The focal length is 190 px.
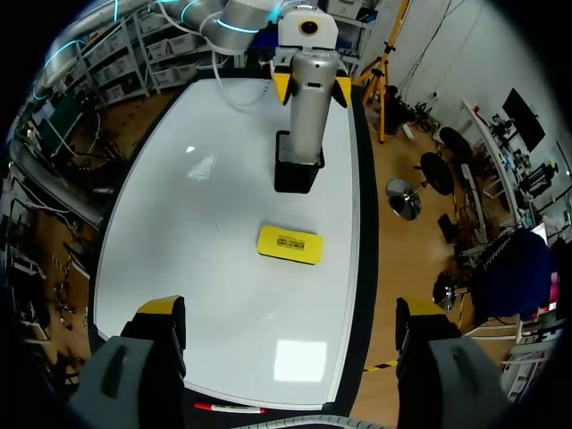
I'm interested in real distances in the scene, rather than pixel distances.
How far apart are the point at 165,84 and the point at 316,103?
2517 mm

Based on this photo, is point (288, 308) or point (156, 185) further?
point (156, 185)

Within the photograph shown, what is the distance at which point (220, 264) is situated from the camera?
31.5 cm

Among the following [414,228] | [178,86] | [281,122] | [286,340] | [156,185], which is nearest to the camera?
[286,340]

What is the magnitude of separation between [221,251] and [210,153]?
235 mm

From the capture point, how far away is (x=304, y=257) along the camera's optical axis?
0.309 m

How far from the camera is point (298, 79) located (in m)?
0.164

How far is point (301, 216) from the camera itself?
36.2 centimetres

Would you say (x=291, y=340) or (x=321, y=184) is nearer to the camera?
(x=291, y=340)

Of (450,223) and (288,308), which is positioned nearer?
(288,308)

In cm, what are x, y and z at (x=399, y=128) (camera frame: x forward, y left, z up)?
(159.8, -116.6, 96.8)

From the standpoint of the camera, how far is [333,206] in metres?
0.377

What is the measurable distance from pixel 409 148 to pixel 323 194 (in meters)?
1.855

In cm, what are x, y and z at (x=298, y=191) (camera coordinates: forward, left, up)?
(37.2, -1.6, 5.4)

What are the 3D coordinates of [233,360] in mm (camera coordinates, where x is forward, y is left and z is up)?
(255, 102, -253)

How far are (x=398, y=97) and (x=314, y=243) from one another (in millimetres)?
2445

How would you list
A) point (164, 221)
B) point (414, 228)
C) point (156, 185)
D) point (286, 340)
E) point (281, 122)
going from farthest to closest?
point (414, 228)
point (281, 122)
point (156, 185)
point (164, 221)
point (286, 340)

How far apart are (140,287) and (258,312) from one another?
0.253 metres

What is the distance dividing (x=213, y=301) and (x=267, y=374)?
0.169m

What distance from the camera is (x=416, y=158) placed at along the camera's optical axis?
1575 mm

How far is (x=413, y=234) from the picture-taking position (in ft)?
4.152

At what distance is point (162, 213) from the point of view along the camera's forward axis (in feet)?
1.100

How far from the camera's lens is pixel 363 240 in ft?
1.188
